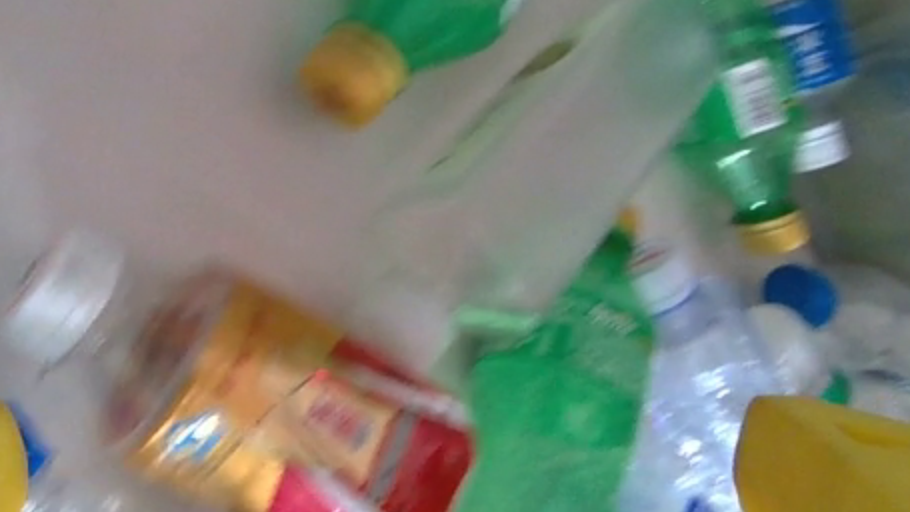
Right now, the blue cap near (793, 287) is 14.1 inches from the gripper tips.
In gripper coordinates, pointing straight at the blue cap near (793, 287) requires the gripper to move down.
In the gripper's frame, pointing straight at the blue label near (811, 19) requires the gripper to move down.
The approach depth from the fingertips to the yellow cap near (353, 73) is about 6.4 inches.
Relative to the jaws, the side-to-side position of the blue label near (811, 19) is 8.4 inches right.
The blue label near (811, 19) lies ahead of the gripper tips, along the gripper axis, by 12.0 inches.
